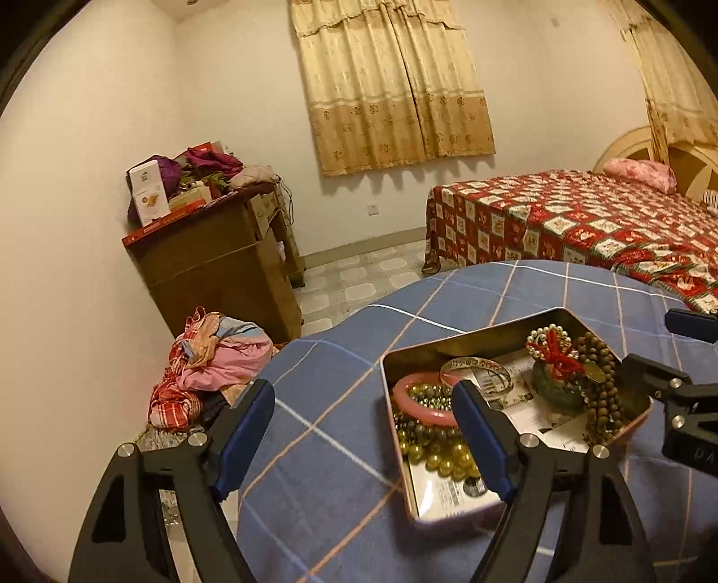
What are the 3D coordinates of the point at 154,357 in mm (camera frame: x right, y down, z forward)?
(-889, 207, 925)

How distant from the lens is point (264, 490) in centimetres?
17.4

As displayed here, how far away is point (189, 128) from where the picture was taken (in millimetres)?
1502

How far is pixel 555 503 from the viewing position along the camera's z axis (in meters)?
0.121

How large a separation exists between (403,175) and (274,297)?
5.174 feet

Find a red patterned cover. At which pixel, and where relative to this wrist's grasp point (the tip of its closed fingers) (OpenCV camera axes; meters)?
(584,224), offset (0.572, -0.252, 0.386)

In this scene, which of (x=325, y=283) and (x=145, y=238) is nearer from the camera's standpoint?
(x=145, y=238)

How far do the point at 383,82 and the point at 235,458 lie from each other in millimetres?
2349

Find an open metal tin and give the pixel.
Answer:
(395, 359)

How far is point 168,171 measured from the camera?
2.993ft

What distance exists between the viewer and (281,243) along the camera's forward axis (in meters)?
1.621

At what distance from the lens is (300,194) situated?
2017 millimetres

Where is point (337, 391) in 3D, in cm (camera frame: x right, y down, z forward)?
(-2.4, 8.0, 26.1)

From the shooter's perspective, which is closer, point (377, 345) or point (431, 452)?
point (431, 452)

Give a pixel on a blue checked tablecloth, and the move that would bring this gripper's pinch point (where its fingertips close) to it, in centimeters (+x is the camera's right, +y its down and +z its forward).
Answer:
(341,359), offset (-2.2, 2.0, 16.9)

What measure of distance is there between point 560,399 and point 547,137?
10.100ft

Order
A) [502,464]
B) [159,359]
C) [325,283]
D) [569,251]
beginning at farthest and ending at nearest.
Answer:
[325,283] > [159,359] > [569,251] > [502,464]

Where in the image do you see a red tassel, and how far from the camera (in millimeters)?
[554,348], 191 millimeters

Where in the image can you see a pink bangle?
(426, 419)

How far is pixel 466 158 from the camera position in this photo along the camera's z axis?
204.2 centimetres

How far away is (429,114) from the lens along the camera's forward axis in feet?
5.700

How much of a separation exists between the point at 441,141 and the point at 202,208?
183.4 cm

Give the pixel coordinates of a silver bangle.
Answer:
(476, 363)
